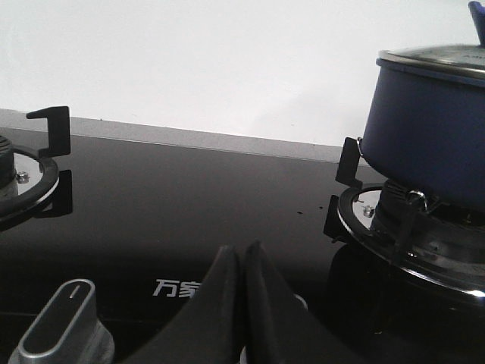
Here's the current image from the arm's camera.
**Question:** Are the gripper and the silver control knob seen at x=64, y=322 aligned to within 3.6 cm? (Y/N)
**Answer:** N.

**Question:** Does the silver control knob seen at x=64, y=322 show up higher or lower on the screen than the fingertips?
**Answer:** Lower.

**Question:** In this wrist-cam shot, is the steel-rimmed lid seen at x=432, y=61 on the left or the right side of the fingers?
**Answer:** Right.

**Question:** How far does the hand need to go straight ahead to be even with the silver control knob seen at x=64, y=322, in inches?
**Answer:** About 1.0 in.

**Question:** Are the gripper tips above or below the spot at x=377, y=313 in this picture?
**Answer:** Above.

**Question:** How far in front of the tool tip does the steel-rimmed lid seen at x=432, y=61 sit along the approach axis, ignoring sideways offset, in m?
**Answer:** About 0.159 m.

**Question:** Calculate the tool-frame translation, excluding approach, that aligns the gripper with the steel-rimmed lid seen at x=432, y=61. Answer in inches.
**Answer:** 5.0 in right, 1.9 in up.

